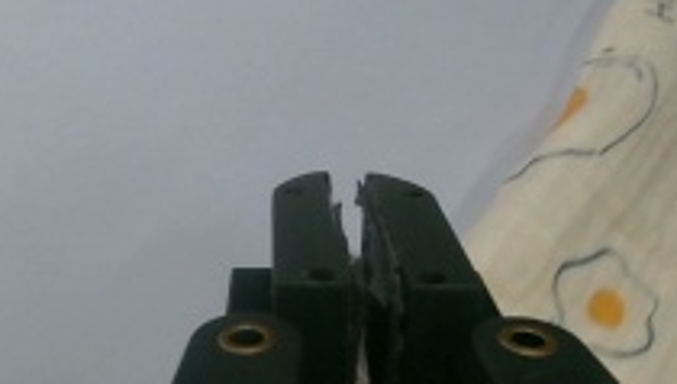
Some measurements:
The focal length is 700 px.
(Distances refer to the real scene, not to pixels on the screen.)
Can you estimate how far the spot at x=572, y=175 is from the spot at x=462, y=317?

14.9 cm

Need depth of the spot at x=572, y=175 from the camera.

21.7 cm

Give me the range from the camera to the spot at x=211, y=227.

18.8 cm

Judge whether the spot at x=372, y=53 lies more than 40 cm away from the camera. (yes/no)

No

